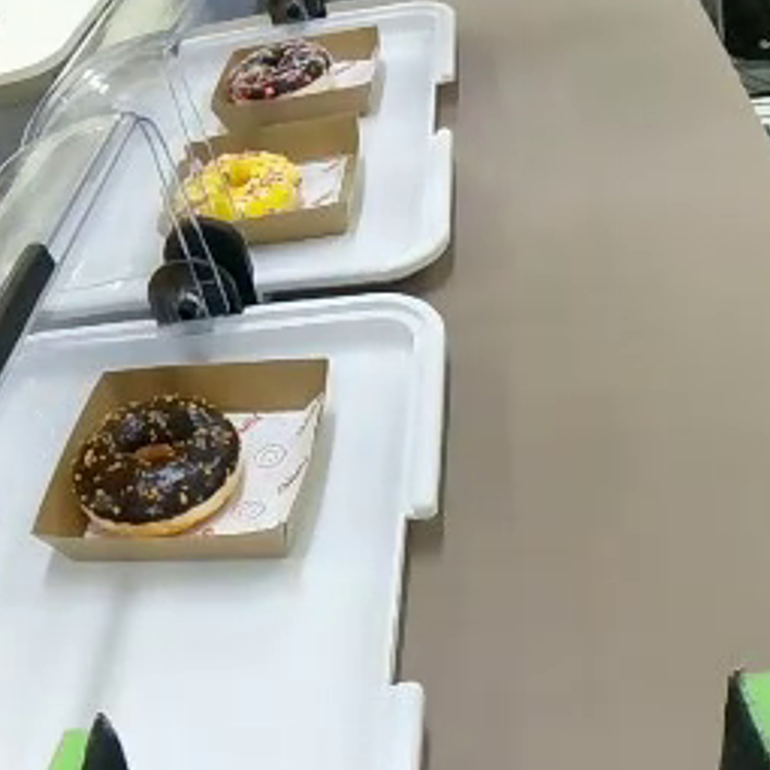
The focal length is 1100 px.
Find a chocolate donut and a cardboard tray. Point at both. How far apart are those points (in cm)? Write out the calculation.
Chocolate donut: pixel (158, 466), depth ≈ 57.4 cm
Cardboard tray: pixel (273, 388), depth ≈ 62.4 cm
Offset across the image ≈ 7.2 cm
Depth offset = 62.4 − 57.4 = 5.0 cm
Total distance = √(offset across the image² + depth offset²) = √(7.2² + 5.0²) = 8.8 cm
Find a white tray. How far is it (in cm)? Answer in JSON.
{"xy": [400, 237], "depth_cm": 72.9}
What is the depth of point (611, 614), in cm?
48.6
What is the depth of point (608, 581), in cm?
50.1
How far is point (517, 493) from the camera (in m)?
0.553
